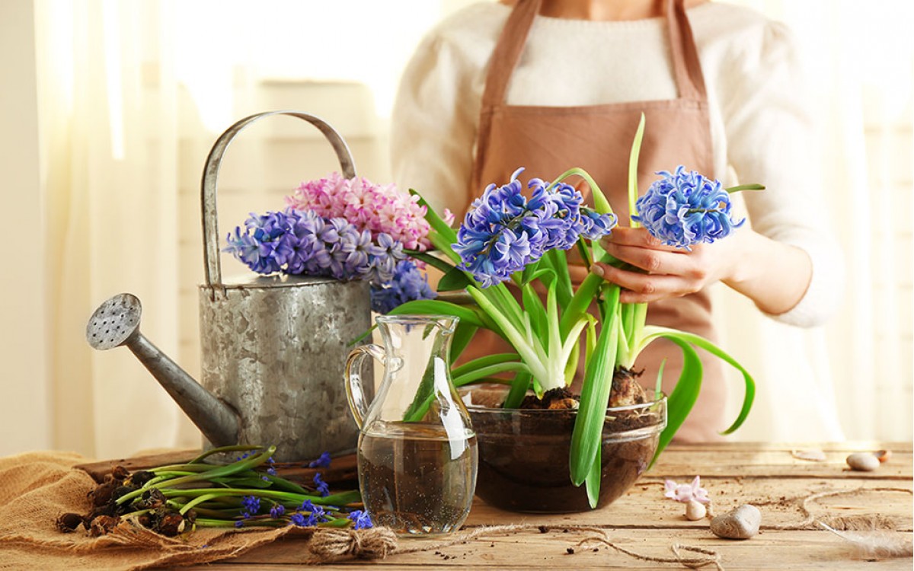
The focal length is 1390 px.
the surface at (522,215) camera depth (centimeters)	127.8
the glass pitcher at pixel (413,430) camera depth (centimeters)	131.4
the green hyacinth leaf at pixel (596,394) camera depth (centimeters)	136.4
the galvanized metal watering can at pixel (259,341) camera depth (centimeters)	148.5
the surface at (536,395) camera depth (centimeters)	142.9
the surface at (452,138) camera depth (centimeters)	220.0
